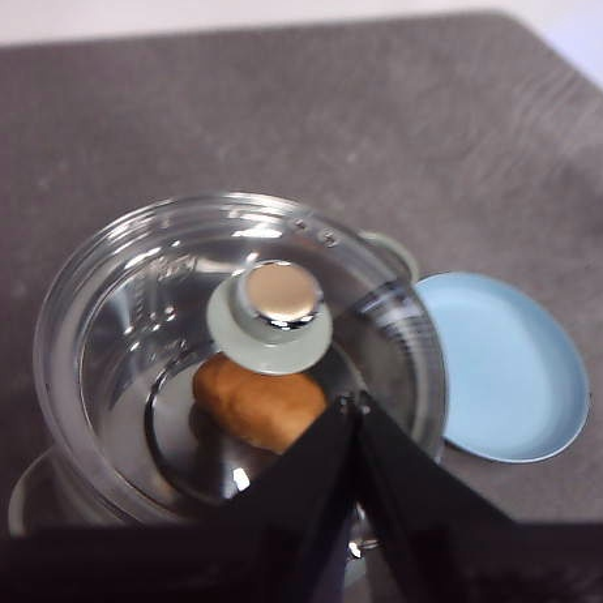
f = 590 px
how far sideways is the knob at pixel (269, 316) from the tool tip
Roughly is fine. Looks like 4cm left.
